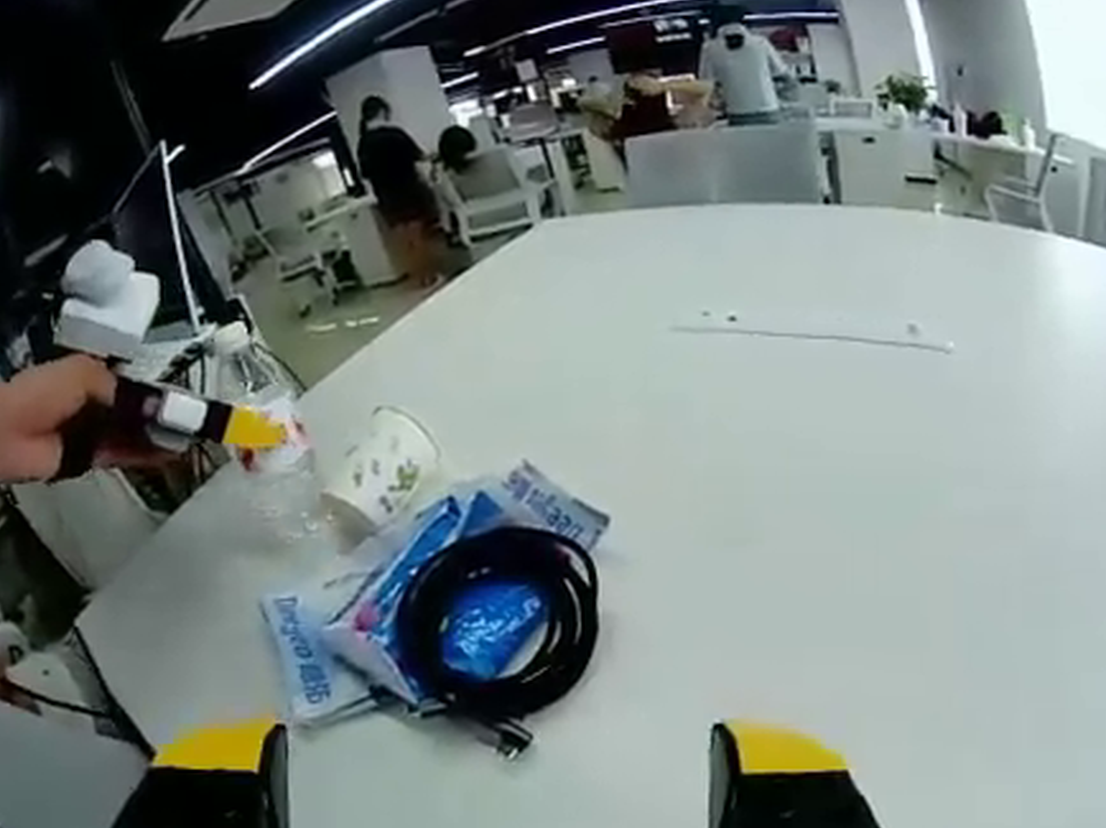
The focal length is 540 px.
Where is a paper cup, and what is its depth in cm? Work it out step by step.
Position in the image: (393, 459)
Endpoints: (347, 527), (416, 424)
Size in pixels = sqrt((416 - 347)**2 + (527 - 424)**2) = 124 px
Real size ~ 9.1 cm
Distance = focal length * real size / size in pixels = 540 * 9.1 / 124 = 39.6 cm
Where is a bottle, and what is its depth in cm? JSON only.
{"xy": [281, 477], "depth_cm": 37.8}
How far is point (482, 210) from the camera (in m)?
2.765
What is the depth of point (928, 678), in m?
0.179
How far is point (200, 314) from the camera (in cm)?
66.6
